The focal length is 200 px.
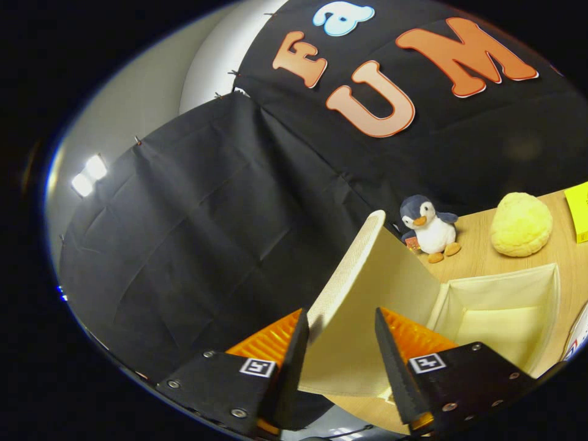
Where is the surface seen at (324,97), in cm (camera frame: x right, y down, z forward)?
(9.0, -58.2, 67.7)

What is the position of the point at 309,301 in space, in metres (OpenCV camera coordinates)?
(0.054, 0.426, 0.855)

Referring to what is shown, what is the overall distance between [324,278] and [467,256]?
2.129ft

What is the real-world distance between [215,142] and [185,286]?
2.613 feet

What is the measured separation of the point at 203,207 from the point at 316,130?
0.654 meters

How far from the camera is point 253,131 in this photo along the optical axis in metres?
0.978

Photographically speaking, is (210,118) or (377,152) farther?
(210,118)

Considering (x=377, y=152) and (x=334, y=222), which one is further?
(x=334, y=222)

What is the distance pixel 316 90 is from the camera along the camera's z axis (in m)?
0.670

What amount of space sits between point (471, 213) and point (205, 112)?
1495 millimetres

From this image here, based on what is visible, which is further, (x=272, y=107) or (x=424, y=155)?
(x=272, y=107)

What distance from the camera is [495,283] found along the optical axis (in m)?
0.167

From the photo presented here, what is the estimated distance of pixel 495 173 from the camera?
376 millimetres

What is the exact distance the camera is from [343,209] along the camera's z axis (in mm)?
974

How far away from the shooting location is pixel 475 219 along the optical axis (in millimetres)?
467

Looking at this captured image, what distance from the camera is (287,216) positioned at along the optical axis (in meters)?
0.933

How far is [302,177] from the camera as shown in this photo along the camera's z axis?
3.221ft

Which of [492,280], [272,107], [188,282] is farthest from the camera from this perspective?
[272,107]

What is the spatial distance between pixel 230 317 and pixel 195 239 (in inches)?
15.61

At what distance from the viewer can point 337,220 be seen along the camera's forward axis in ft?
3.200

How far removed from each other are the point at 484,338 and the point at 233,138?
1.279m

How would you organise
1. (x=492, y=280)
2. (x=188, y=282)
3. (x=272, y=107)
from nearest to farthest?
(x=492, y=280) → (x=188, y=282) → (x=272, y=107)

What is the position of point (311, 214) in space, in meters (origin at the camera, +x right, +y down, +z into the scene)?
(0.085, -0.037, 0.993)
